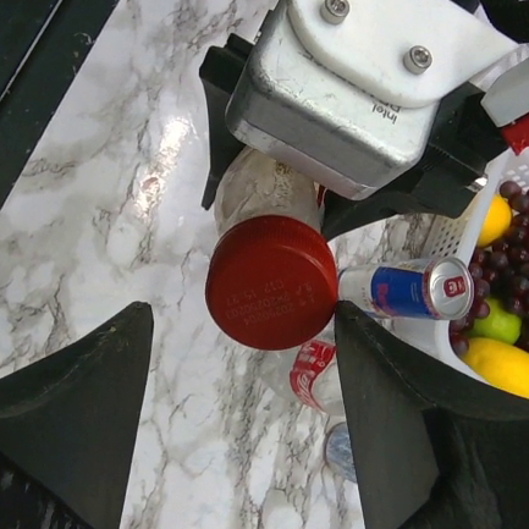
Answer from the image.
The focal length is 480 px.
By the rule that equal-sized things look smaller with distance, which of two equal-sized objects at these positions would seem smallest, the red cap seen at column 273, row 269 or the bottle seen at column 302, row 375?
the bottle
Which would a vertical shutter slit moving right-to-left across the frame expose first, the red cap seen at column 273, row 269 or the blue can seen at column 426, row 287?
the blue can
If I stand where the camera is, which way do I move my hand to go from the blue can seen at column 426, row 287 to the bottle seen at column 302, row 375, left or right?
left
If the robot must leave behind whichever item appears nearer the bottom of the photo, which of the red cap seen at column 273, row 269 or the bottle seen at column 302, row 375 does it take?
the red cap
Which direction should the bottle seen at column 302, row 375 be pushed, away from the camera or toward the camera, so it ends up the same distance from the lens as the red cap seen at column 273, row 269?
toward the camera
